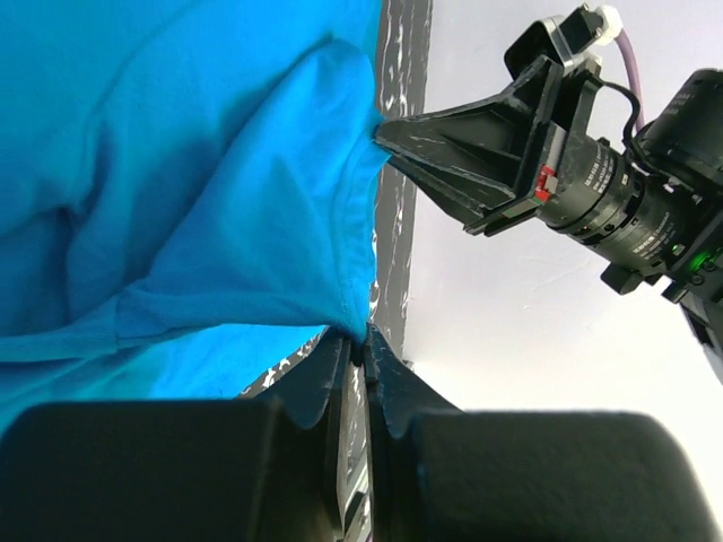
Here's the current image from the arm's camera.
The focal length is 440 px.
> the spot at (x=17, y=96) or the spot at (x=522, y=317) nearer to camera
the spot at (x=17, y=96)
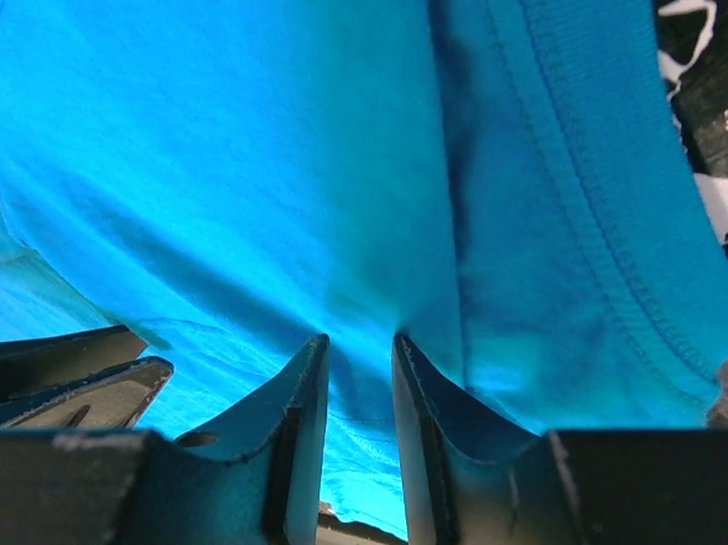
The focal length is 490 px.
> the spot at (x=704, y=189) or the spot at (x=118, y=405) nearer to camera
the spot at (x=704, y=189)
